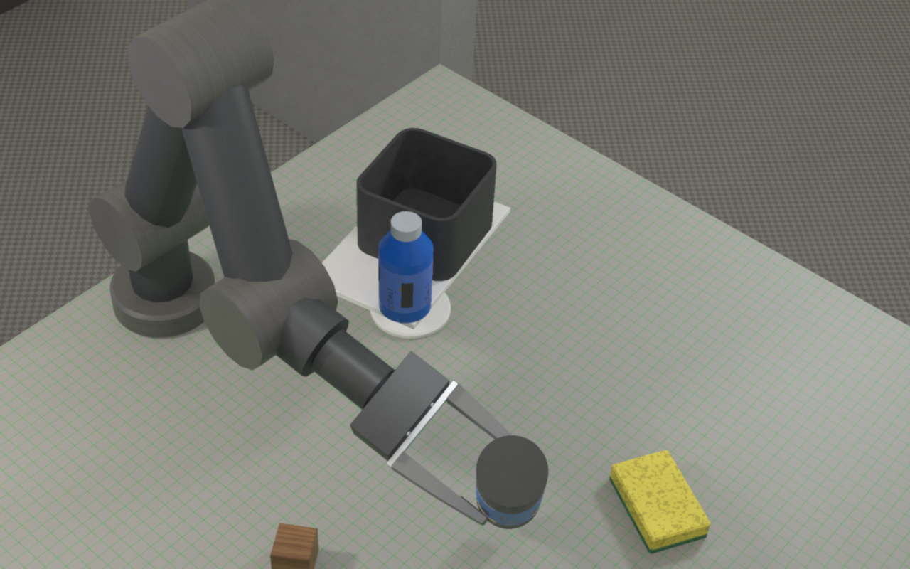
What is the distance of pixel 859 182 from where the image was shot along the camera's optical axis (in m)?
2.96

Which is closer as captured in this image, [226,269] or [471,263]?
[226,269]

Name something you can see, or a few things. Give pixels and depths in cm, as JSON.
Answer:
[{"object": "bin", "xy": [431, 190], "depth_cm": 158.5}, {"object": "sponge", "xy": [659, 501], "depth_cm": 140.5}]

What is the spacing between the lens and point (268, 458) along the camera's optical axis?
1456 millimetres

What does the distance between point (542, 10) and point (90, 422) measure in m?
2.12

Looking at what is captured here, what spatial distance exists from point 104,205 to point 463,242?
0.37 metres

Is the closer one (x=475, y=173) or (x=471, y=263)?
(x=475, y=173)

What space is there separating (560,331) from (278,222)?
42.4cm

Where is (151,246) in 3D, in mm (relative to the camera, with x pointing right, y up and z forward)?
(-315, 39, 1470)

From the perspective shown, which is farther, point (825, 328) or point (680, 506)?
point (825, 328)

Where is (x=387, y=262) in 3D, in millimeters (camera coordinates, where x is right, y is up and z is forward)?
(-66, 22, 1397)

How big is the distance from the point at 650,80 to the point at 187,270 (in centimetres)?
183.7

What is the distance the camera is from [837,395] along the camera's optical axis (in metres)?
1.54

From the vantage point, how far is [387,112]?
186.8 centimetres

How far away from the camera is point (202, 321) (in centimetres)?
158.0

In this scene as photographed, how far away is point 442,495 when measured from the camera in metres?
1.27

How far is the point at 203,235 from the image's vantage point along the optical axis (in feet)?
5.54

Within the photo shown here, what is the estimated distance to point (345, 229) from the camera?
5.592 feet
